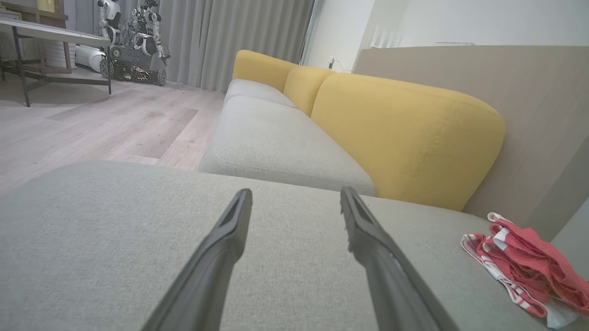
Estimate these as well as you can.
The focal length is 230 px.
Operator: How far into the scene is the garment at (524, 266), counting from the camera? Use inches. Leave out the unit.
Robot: 13.1
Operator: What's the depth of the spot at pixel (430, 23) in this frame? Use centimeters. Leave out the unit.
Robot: 143.8
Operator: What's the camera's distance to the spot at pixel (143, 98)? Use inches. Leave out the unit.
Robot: 83.2
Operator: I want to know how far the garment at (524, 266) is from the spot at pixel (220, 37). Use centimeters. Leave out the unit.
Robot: 379.6
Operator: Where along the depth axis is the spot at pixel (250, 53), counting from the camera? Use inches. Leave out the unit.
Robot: 104.4
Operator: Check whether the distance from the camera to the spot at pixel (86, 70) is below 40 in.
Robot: no
